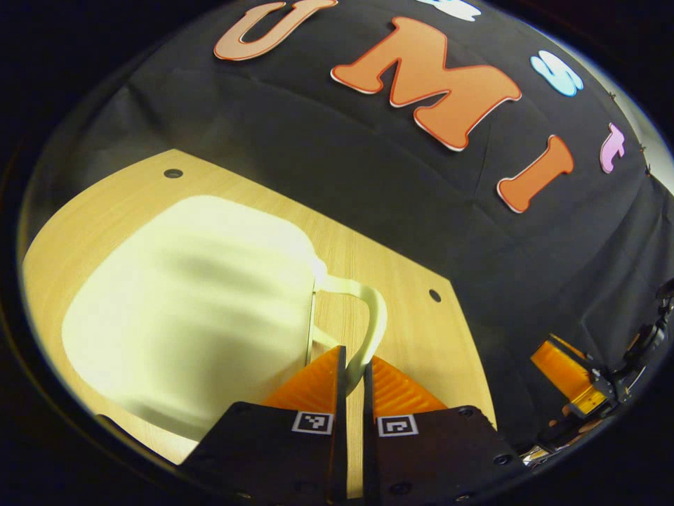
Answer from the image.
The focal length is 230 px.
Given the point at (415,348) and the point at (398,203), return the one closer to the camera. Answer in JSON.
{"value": "point at (415,348)"}

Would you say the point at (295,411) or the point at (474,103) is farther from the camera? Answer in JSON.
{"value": "point at (474,103)"}

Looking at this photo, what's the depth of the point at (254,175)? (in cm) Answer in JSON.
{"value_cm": 57.0}

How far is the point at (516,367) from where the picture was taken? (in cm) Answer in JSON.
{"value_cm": 62.1}

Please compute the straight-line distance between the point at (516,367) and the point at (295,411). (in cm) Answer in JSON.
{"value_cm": 109.0}

